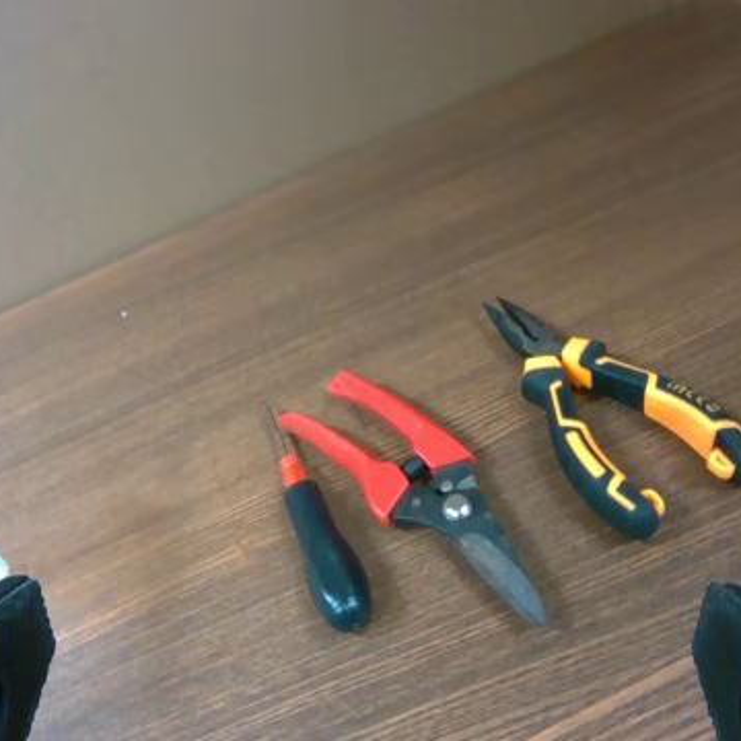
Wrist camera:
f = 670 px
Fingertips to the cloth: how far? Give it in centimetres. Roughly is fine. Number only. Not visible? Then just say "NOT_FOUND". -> NOT_FOUND
